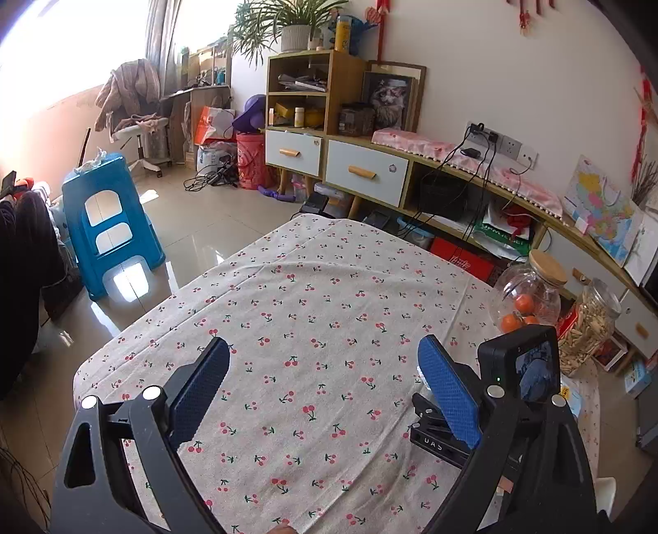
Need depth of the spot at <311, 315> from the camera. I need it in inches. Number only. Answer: 13.3
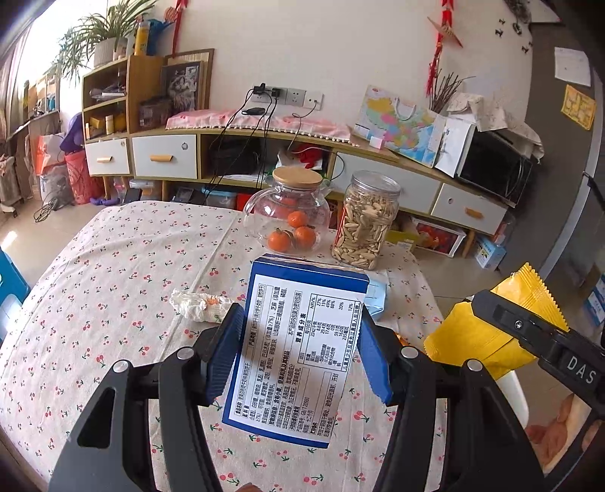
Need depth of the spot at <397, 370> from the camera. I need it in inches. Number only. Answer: 2.7
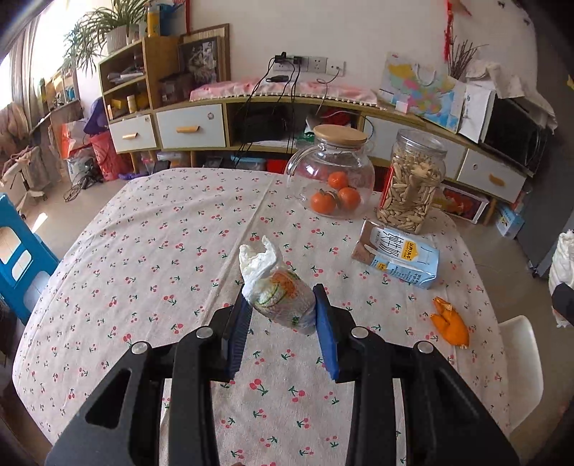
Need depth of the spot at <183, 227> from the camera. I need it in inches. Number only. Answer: 12.5
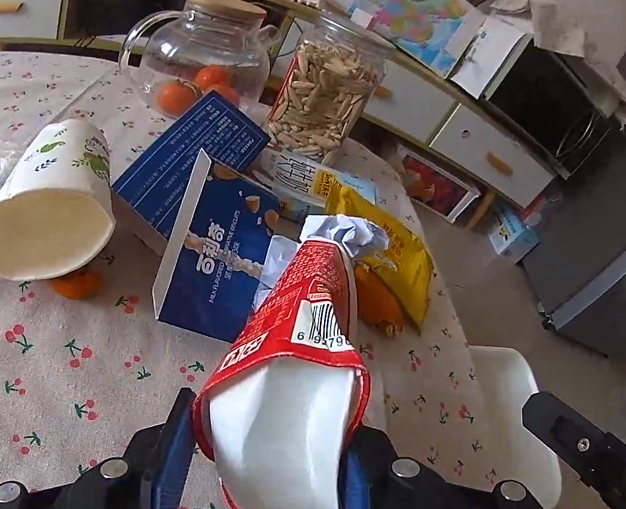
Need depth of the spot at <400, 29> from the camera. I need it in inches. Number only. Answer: 35.4
